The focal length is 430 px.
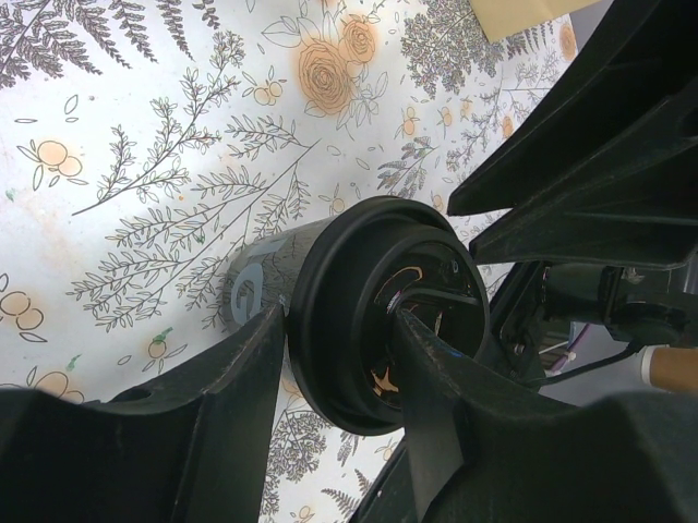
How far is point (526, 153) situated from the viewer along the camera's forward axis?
0.17 metres

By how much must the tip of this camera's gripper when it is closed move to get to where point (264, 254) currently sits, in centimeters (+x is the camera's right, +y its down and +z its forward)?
(-3.2, -2.3, 4.1)

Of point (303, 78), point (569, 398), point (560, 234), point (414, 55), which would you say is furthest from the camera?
point (569, 398)

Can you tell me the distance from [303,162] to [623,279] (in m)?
0.30

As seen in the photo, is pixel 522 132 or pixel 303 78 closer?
pixel 522 132

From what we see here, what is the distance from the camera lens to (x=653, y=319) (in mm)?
341

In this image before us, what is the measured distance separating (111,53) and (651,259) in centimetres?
23.7

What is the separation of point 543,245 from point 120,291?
7.06 inches

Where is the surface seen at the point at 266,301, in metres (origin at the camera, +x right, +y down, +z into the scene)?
(-0.030, 0.015, 0.174)

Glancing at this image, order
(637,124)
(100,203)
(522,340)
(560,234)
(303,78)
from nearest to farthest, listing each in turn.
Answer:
(637,124) → (560,234) → (100,203) → (303,78) → (522,340)

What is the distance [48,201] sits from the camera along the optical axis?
171 mm

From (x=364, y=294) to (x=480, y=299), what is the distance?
59 mm

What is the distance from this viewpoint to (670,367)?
2.151 ft

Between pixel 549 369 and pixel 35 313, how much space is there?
1.530 ft

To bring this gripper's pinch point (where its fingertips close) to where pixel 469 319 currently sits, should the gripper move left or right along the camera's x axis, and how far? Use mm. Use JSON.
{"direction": "right", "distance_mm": 52}

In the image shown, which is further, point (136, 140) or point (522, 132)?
point (136, 140)

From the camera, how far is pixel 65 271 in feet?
0.57

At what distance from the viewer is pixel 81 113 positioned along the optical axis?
177mm

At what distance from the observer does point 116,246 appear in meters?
0.19

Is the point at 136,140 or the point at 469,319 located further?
the point at 136,140

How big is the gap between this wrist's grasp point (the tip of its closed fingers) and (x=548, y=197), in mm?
86

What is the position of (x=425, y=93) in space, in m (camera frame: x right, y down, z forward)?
(0.064, -0.129, 0.319)

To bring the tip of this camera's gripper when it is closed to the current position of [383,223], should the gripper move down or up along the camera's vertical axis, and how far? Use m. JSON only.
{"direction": "up", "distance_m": 0.033}

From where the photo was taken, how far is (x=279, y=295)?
0.540 feet

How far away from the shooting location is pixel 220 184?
8.57 inches

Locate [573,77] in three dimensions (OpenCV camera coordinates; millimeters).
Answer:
(88, -71, 160)

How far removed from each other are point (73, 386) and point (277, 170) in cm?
14.3
